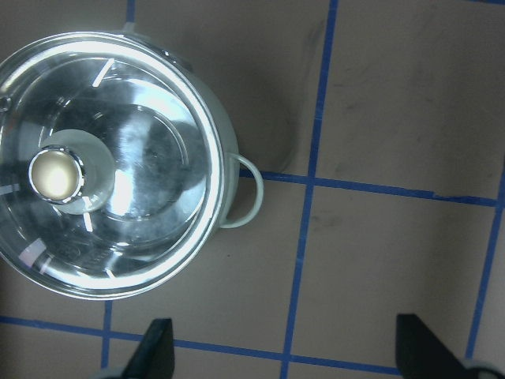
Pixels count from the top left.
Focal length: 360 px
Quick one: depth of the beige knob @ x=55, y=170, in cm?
27 cm

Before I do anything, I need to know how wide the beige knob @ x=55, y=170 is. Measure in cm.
4 cm

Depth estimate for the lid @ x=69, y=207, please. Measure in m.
0.29 m

